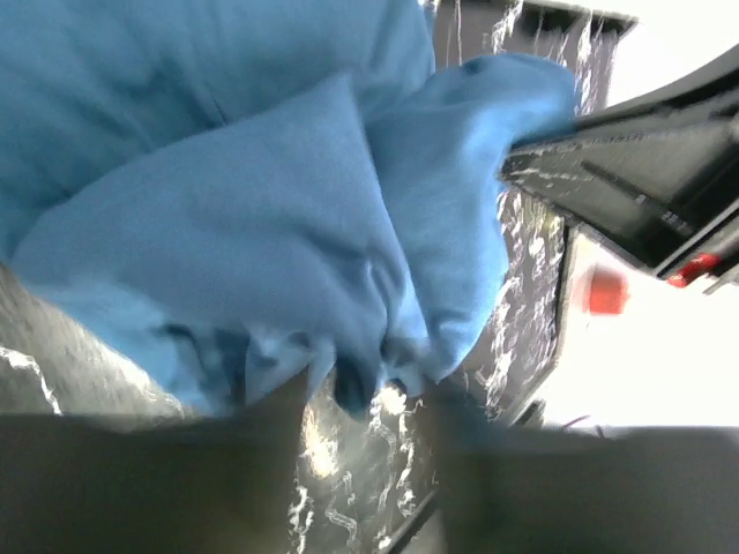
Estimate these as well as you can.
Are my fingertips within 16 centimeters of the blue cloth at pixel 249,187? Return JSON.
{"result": true}
